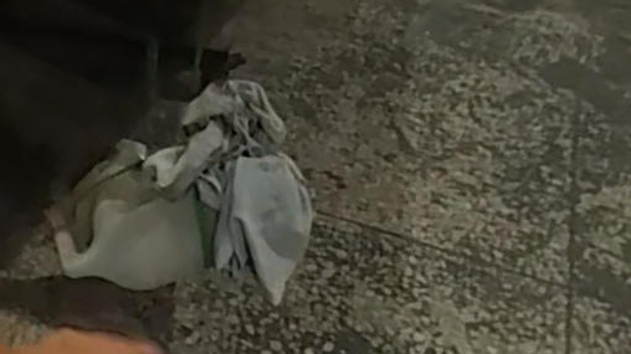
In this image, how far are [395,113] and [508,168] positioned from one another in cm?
23.6

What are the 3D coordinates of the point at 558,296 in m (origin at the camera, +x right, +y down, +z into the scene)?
(0.358, 0.180, 1.245)

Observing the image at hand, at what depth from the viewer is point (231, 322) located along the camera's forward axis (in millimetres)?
1088

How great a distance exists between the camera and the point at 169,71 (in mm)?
1364

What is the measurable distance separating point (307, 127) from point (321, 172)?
0.12m

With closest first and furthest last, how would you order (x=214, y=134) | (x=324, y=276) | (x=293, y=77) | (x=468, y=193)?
(x=214, y=134), (x=324, y=276), (x=468, y=193), (x=293, y=77)

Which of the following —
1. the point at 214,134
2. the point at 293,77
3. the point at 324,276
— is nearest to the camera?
the point at 214,134

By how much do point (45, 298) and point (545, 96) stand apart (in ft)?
3.53

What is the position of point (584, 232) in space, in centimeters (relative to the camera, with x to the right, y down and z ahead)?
(43.3, 9.3, 137.0)

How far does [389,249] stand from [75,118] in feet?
2.09

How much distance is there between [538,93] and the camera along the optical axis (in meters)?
1.67

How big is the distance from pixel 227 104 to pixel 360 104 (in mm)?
722

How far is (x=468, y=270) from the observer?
1.25 m

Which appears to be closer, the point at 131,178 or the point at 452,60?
the point at 131,178

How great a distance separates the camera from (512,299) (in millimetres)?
1215

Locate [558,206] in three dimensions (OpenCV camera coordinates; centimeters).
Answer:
(40.2, 5.2, 140.7)

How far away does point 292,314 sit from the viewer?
1.12 metres

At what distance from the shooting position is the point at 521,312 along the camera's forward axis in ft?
3.93

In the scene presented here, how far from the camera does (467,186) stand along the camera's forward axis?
141.5 centimetres

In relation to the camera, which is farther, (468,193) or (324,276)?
(468,193)

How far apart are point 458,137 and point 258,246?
0.74 meters

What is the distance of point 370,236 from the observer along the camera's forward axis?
1.27 metres

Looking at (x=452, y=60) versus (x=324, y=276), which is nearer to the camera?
(x=324, y=276)
